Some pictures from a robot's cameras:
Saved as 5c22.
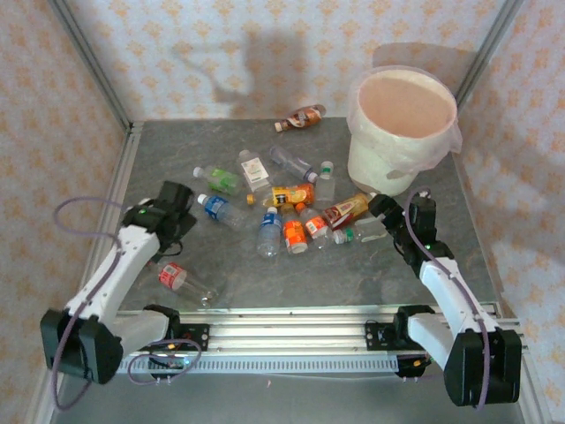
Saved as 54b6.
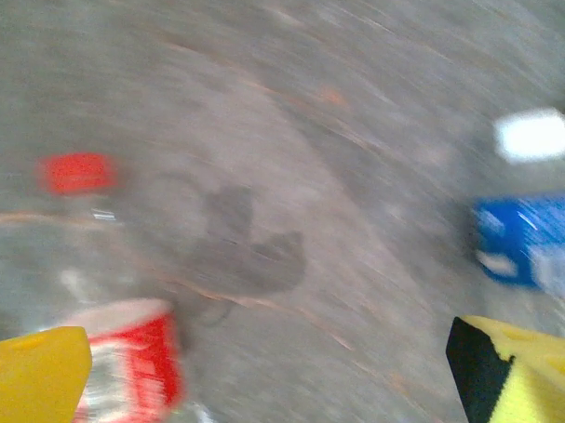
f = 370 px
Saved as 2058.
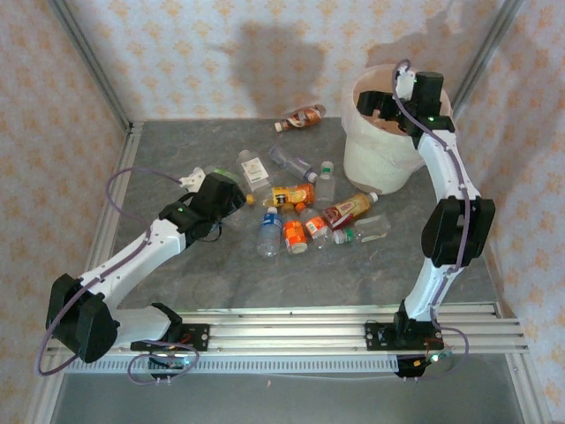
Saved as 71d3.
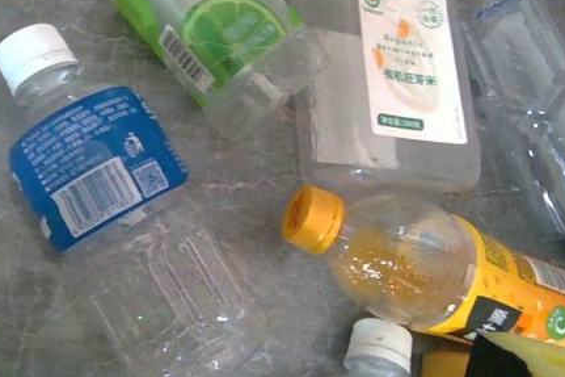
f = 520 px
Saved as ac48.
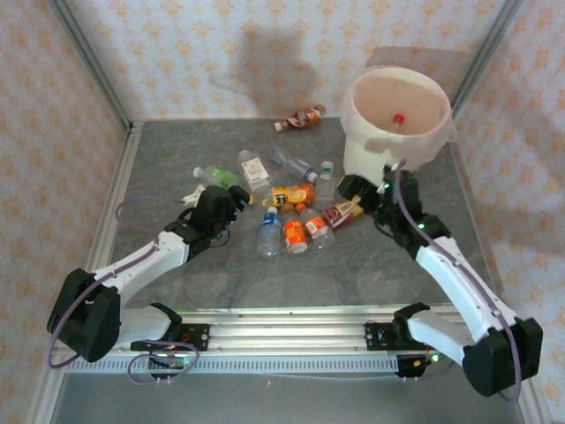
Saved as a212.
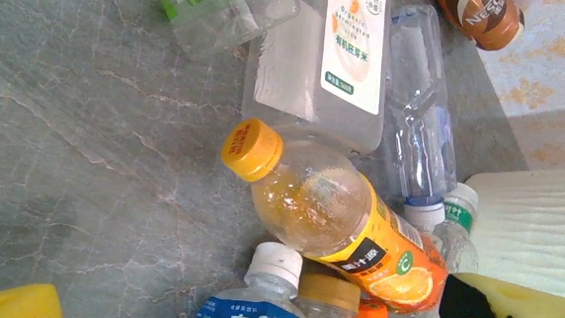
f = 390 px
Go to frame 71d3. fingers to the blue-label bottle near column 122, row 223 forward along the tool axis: 0.094 metres
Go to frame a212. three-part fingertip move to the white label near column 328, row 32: right by 0.044 metres; up by 0.037 metres; forward by 0.160 metres
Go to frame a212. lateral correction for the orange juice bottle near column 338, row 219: right by 0.048 metres
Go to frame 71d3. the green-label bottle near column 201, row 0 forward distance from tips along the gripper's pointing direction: 0.172 metres
